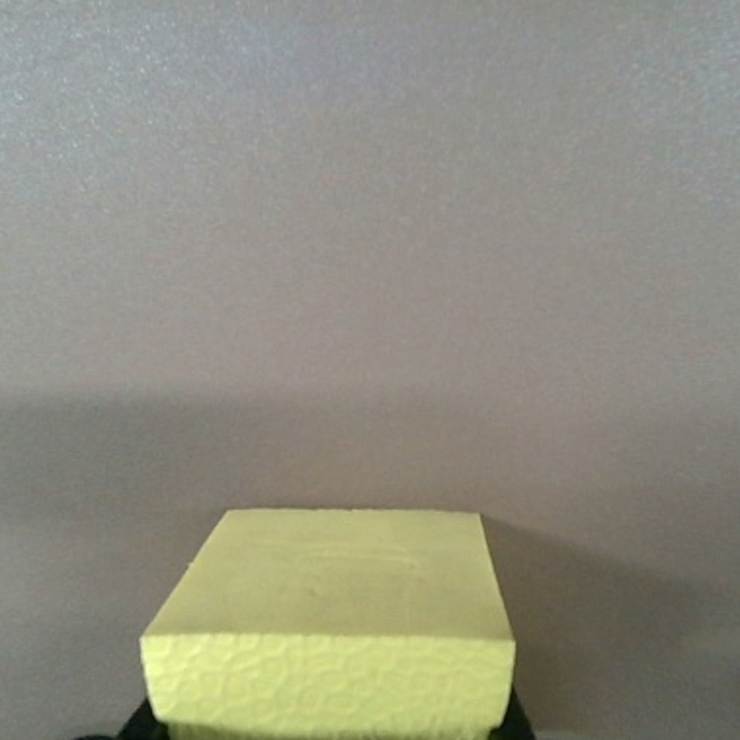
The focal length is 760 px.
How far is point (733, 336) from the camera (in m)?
0.158
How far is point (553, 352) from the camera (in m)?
0.164
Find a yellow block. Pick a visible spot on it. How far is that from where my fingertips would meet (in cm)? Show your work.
Where the fingertips would meet: pixel (341, 712), depth ≈ 16.4 cm
Yellow block: pixel (328, 651), depth ≈ 11.7 cm
Forward = object depth − fingertip depth = 11.7 − 16.4 = -4.7 cm
Right of the fingertips ≈ 0.1 cm
Down from the fingertips ≈ -2.7 cm
Distance = √(forward² + right² + down²) = √((-4.7)² + 0.1² + (-2.7)²) = 5.4 cm
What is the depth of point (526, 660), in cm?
17.9
